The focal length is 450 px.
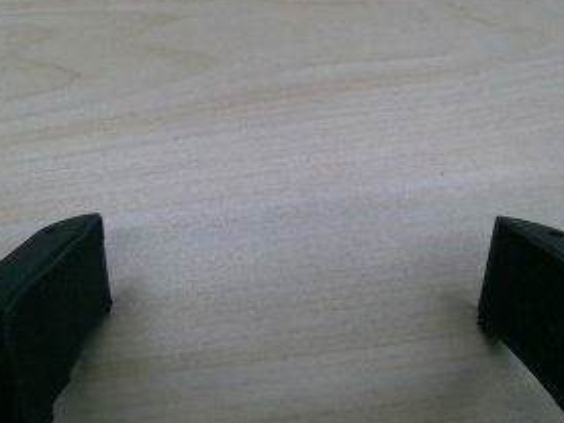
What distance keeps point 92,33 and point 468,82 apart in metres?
0.12

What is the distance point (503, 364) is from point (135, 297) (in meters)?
0.09

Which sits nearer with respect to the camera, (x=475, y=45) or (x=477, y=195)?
(x=477, y=195)

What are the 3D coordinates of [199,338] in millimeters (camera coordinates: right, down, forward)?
(-19, 29, 101)

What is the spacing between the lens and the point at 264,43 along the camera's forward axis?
0.471ft

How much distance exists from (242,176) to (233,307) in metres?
0.04

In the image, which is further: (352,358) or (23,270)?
(352,358)

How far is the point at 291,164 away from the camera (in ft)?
0.40

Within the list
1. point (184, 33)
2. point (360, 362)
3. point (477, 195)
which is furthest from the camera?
point (184, 33)

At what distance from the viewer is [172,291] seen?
0.10 meters

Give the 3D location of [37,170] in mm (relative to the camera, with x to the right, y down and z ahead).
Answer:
(-67, -11, 118)

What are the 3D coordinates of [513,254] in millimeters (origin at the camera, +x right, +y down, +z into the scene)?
(42, 8, 83)

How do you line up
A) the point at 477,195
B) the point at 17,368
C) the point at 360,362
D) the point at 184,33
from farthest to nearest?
the point at 184,33, the point at 477,195, the point at 360,362, the point at 17,368

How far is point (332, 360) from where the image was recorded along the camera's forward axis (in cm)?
10.0

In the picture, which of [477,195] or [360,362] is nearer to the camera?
[360,362]

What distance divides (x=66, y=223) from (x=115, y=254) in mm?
27

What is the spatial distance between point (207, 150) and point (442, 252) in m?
0.07

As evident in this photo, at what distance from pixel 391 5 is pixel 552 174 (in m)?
0.08

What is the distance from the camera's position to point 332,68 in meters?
0.14

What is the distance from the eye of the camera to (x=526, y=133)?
13.2 centimetres

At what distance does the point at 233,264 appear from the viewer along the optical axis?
4.29 inches

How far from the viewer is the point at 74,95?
0.428 ft

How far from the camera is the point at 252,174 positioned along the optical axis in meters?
0.12
